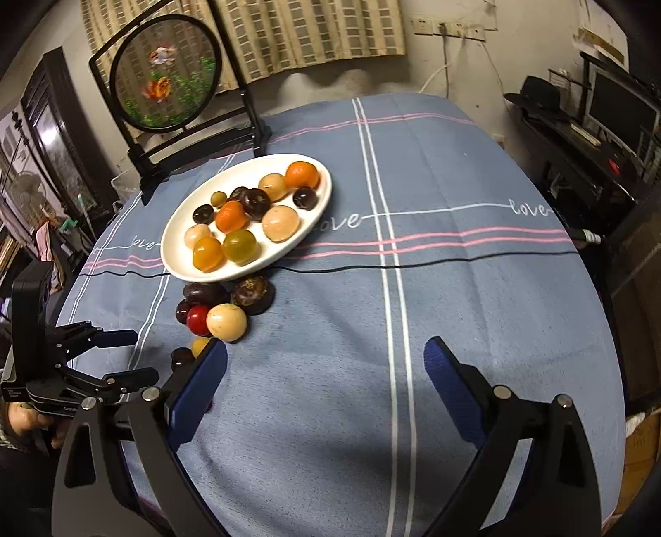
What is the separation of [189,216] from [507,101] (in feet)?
4.627

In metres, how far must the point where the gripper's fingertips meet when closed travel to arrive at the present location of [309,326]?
0.095

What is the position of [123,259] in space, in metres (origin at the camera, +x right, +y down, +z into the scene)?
(-0.396, -0.020, 0.375)

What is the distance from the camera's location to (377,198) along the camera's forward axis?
302mm

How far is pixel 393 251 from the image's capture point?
0.249 metres

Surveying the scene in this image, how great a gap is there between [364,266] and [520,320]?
0.158m

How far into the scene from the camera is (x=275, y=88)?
919mm

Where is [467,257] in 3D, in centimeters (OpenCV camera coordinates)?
(13.6, -1.2, 22.0)

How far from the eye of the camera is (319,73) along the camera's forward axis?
2.835 ft

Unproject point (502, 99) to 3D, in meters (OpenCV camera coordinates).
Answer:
(0.853, -0.834, 0.803)

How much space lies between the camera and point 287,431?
6.56 inches

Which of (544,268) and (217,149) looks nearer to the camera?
(544,268)

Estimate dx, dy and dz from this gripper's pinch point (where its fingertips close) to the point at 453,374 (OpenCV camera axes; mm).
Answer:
(46, 3, -48)

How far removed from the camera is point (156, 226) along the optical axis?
417 millimetres

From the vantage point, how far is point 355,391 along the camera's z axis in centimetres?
17.6

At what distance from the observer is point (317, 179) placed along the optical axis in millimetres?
327

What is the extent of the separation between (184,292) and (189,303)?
13 mm

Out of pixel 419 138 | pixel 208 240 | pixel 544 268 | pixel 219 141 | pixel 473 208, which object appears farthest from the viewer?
pixel 219 141

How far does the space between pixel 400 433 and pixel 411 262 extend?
15.4cm

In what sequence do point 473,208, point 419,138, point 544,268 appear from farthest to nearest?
1. point 419,138
2. point 473,208
3. point 544,268

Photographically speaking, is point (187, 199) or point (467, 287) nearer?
point (467, 287)

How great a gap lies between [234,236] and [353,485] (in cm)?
26.2

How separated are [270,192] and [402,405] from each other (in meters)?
0.300

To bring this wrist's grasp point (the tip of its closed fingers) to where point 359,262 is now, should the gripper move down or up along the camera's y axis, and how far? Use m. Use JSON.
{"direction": "up", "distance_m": 0.044}

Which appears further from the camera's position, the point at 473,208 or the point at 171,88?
the point at 171,88

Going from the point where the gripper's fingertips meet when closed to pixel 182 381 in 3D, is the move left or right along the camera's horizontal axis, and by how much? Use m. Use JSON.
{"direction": "left", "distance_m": 0.053}

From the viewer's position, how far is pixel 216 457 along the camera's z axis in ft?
0.516
